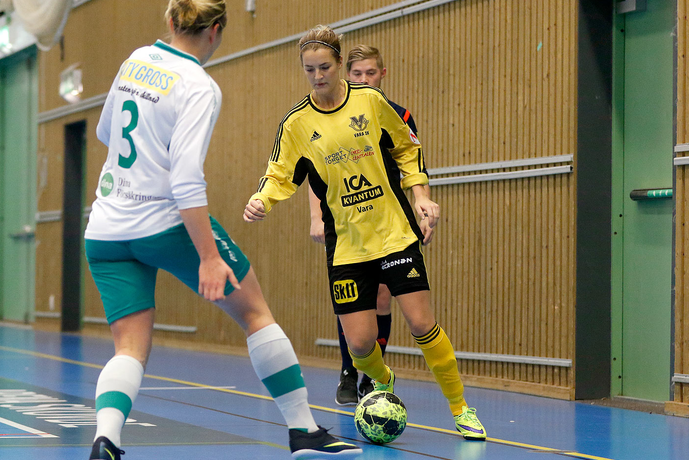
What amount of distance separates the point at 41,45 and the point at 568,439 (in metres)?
19.6

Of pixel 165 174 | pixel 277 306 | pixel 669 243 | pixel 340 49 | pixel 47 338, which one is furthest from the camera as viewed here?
pixel 47 338

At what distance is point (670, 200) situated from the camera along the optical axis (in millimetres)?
11483

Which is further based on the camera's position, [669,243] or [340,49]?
[669,243]

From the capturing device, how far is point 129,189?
5899 millimetres

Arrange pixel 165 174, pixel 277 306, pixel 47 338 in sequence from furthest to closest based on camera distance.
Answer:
1. pixel 47 338
2. pixel 277 306
3. pixel 165 174

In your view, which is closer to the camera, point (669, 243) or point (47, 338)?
point (669, 243)

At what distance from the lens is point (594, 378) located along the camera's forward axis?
476 inches

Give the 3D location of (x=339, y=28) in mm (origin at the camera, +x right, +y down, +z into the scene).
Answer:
(-52, -1917, 16867)

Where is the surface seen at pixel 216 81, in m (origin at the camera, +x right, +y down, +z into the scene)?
(-1.49, -1.74, 20.73)

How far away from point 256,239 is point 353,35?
355 centimetres

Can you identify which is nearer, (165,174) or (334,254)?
(165,174)

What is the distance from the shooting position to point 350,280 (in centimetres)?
827

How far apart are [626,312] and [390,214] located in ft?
14.2

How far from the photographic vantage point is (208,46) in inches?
241

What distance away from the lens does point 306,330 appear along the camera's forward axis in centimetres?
1758

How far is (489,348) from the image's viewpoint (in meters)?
13.3

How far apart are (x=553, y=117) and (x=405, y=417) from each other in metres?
4.86

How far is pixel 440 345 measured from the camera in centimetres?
816

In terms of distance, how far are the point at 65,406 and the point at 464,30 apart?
504 cm

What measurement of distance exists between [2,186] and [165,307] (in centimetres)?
1208

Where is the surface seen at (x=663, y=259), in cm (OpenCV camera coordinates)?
(209, 19, 1159)

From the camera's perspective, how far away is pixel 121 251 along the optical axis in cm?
595
